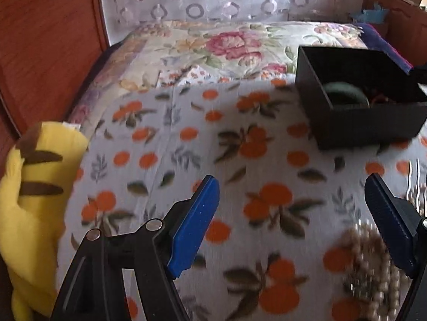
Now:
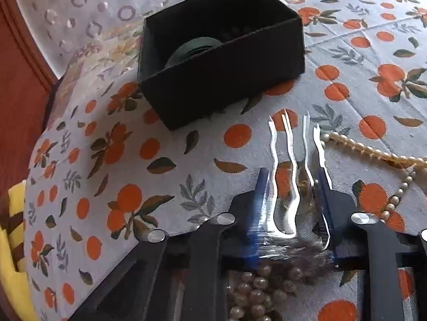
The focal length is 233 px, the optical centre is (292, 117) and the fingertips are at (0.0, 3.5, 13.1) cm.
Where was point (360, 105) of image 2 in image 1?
out of view
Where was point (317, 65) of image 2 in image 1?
[421, 135]
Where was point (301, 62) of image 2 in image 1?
[418, 132]
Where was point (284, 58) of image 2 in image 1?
[414, 127]
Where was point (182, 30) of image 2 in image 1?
[327, 70]
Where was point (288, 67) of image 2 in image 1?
[412, 133]
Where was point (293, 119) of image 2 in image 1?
[409, 168]
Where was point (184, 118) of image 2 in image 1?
[337, 145]
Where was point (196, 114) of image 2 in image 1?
[343, 144]
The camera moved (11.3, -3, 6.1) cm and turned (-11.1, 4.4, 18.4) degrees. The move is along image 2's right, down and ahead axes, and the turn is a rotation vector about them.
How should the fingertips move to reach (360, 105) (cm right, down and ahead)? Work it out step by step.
Match in image 1: out of view, so can't triangulate
Depth by eye ≈ 17.9 cm
Right of the camera ≈ 5.4 cm
Down from the camera ≈ -0.9 cm
From the fingertips = (right, down, depth) - fingertips = (5.4, -0.9, 17.9) - (0.0, 3.5, 13.1) = (5.4, -4.4, 4.8) cm
Between the fingers? no
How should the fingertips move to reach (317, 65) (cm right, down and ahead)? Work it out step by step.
Match in image 1: (421, 135)
Lens distortion: too large to triangulate
Depth by eye ≈ 21.1 cm
Right of the camera = (x - centre x) * depth / focal length = (317 - 292) * 21.1 / 233 = 2.3 cm
Down from the camera = (y - centre y) * depth / focal length = (65 - 117) * 21.1 / 233 = -4.7 cm
From the fingertips = (right, down, depth) - fingertips = (2.3, -4.7, 21.1) - (0.0, 3.5, 13.1) = (2.3, -8.2, 8.0) cm
Between the fingers? no
